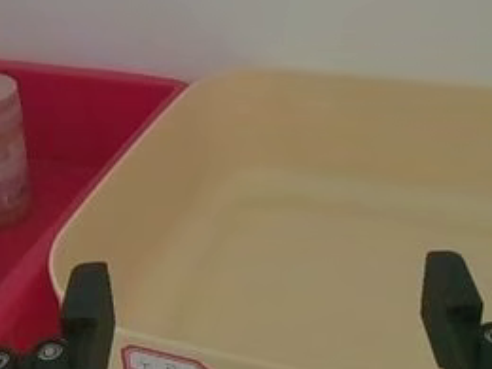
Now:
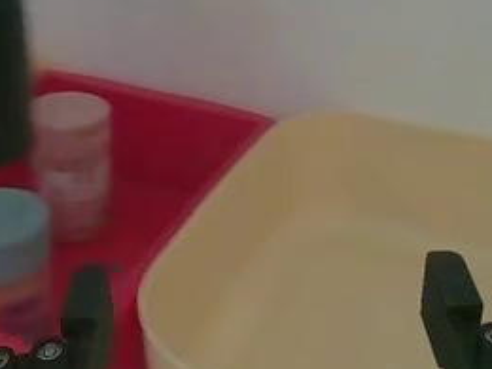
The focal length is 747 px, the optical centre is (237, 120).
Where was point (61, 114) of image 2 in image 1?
out of view
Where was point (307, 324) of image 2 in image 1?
[236, 280]
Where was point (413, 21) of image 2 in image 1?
out of view
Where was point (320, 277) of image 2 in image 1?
[247, 234]
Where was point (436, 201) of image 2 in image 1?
[356, 148]
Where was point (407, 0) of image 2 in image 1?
out of view
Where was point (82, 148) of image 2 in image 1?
out of view
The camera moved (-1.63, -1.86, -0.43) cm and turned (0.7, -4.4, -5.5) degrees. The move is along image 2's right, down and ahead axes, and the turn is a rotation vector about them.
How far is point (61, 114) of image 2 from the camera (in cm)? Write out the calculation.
In image 1: out of view, so can't triangulate
Estimated depth ~ 42.8 cm
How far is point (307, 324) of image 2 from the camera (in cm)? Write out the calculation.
In image 1: (236, 280)
Lens distortion: small
With the camera's turn undone = (236, 280) rotated by (-0.7, 4.4, 5.5) degrees = (278, 292)
Shift in y = 292 - 324 = -32 px
Pixels from centre = 292 - 120 = 172 px
Depth = (focal length * move down - pixels from centre * move ahead) / shift = (747 * (-1.86) - 172 * (-0.43)) / (-32) = (-1389.42 - (-73.96)) / (-32) = -1315.46 / (-32) = 41.1 cm
